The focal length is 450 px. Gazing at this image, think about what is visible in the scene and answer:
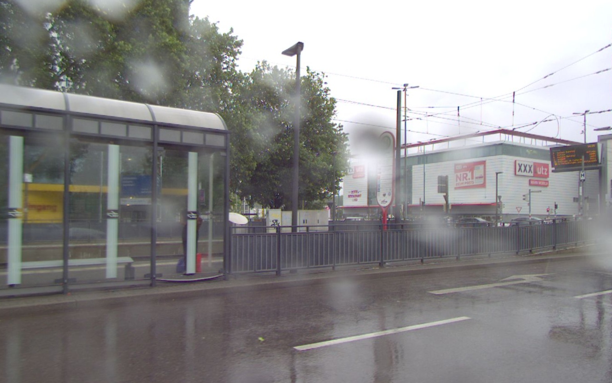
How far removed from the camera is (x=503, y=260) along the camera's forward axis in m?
12.5

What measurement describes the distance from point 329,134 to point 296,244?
38.7 m

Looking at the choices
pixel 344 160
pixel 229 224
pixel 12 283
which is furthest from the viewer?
pixel 344 160

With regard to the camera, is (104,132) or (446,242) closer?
(104,132)

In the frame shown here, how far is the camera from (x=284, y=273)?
8823mm

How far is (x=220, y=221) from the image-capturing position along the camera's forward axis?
8.35 m

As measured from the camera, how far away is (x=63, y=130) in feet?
22.0

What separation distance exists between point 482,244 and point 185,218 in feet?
28.4

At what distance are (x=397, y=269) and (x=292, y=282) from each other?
9.18 ft

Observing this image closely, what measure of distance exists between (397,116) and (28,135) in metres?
23.9

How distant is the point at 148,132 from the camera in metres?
7.50

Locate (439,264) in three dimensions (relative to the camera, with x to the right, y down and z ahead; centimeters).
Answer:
(315, 167, 1099)

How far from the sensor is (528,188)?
37874mm

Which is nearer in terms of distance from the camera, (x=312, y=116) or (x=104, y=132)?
(x=104, y=132)

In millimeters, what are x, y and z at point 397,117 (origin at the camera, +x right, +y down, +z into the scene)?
(5607, -4381, 28908)

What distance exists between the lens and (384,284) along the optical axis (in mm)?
10610

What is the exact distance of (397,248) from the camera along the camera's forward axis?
1098 centimetres

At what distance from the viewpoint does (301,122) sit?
45.9 metres

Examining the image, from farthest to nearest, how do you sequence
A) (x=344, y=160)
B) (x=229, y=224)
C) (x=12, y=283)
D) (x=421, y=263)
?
(x=344, y=160) → (x=421, y=263) → (x=229, y=224) → (x=12, y=283)

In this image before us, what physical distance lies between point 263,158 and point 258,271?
34.4 metres

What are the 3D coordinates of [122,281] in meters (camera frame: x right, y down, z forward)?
(-3.02, 1.42, 7.22)

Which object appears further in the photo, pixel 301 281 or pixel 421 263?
pixel 421 263

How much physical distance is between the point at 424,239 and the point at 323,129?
35.6 m
